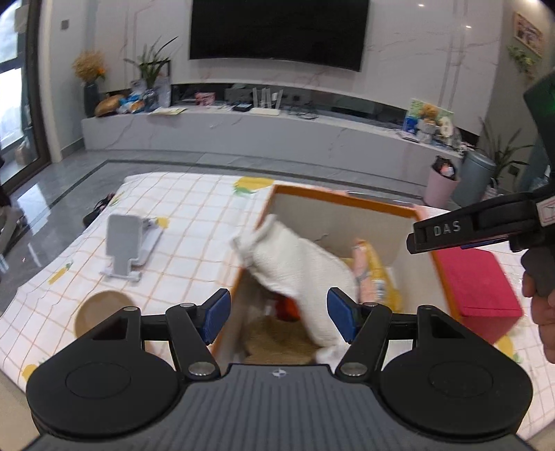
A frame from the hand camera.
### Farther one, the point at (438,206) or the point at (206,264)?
The point at (438,206).

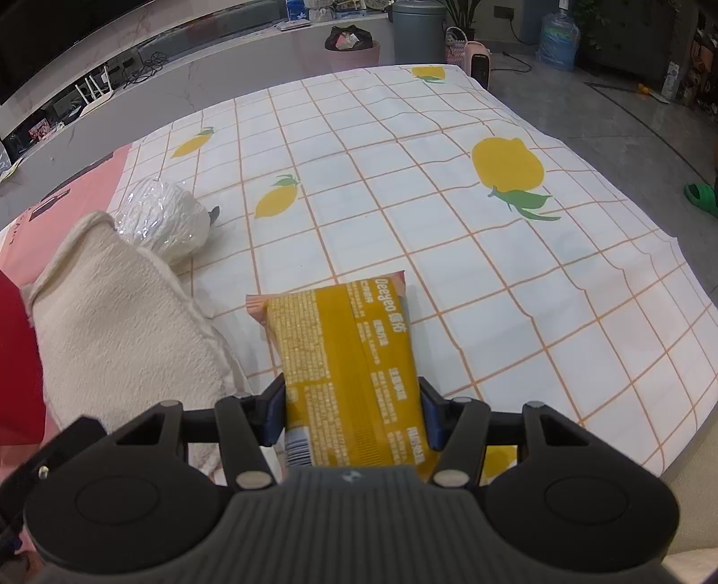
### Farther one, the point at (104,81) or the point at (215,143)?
The point at (104,81).

